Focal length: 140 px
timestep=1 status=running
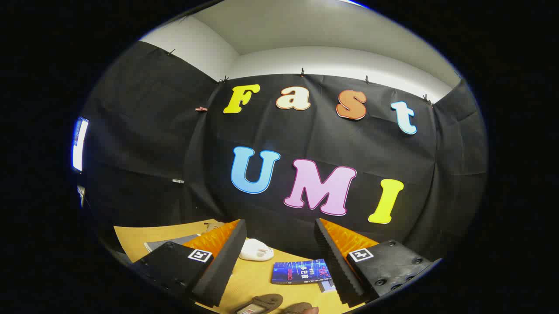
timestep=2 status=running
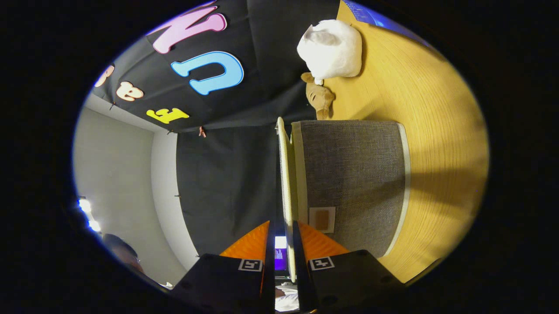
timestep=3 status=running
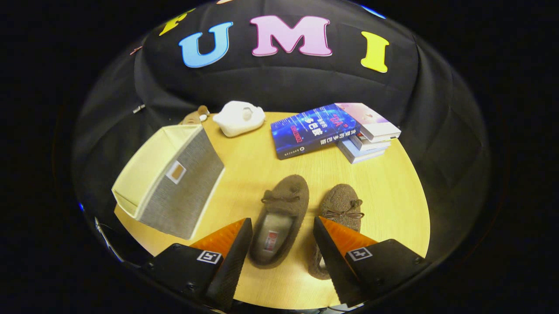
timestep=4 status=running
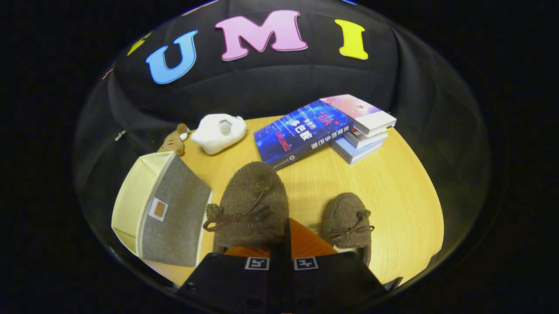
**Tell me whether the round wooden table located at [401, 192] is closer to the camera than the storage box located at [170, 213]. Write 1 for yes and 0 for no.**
0

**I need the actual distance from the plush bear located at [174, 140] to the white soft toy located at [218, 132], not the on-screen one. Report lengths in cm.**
Close to 29.5 centimetres.

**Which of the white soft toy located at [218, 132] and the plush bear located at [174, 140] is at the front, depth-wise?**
The white soft toy.

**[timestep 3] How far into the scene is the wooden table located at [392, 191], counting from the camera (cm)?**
Depth: 31.3 centimetres.

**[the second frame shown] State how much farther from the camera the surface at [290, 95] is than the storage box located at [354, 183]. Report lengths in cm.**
61.0 centimetres, approximately.

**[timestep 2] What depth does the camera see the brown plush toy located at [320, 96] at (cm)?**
Around 42.5 centimetres.

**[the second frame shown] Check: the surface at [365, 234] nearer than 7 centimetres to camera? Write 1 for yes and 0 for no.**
0

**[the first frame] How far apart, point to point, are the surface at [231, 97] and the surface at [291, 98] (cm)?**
Roughly 57.1 centimetres in a straight line.

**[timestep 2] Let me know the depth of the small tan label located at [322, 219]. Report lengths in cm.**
Its depth is about 15.6 centimetres.

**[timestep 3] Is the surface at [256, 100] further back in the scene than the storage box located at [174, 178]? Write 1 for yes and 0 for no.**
1

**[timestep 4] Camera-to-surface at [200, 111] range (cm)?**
Roughly 60.4 centimetres from the viewpoint.

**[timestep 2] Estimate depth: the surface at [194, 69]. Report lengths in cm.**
Its depth is about 40.8 centimetres.

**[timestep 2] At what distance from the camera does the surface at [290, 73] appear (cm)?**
Roughly 55.9 centimetres from the viewpoint.

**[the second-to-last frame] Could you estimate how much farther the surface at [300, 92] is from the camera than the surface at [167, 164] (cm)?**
Close to 43.0 centimetres.

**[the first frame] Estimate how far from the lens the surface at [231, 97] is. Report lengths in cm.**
It's about 110.1 centimetres away.

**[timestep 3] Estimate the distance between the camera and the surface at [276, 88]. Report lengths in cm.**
61.2 centimetres.

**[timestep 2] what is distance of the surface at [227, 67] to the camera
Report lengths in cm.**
Depth: 45.3 centimetres.

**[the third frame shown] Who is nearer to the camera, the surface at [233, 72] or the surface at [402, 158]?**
I'd say the surface at [402, 158].

